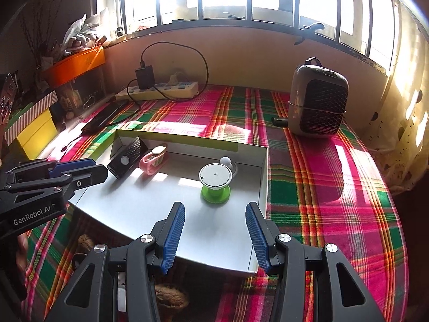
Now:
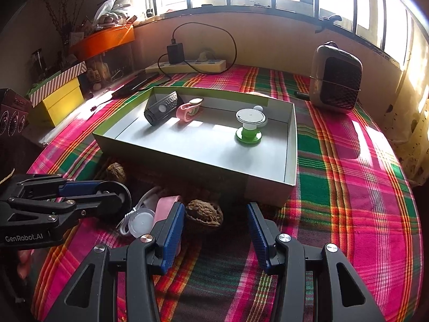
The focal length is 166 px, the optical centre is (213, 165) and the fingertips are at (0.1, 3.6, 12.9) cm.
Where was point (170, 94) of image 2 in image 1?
[133, 141]
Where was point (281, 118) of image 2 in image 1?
[254, 163]
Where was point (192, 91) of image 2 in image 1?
[156, 135]
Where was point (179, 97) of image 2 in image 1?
[143, 143]
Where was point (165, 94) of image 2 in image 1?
[129, 139]
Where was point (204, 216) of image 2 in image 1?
[168, 301]
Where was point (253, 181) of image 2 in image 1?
[216, 269]
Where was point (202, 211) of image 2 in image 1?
[166, 297]
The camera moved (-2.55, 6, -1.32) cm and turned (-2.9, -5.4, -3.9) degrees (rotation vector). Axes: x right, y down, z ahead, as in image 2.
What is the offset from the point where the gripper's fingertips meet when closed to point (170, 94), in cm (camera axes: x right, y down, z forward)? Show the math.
In image 1: (133, 141)
Lens distortion: too large to triangulate
Depth by eye ≈ 24.3 cm
Right of the camera ≈ -6.9 cm
Down from the camera ≈ -11.4 cm
Offset = (right, down, depth) - fingertips = (-6.9, -11.4, 24.3) - (0.1, 3.6, 12.9) = (-7.0, -15.0, 11.4) cm
Between the fingers? no
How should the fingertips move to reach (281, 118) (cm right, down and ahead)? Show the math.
In image 1: (254, 163)
Lens distortion: too large to triangulate
Depth by eye ≈ 22.4 cm
Right of the camera ≈ 10.1 cm
Down from the camera ≈ -6.9 cm
Offset = (right, down, depth) - fingertips = (10.1, -6.9, 22.4) - (0.1, 3.6, 12.9) = (10.0, -10.5, 9.5) cm
Between the fingers? no
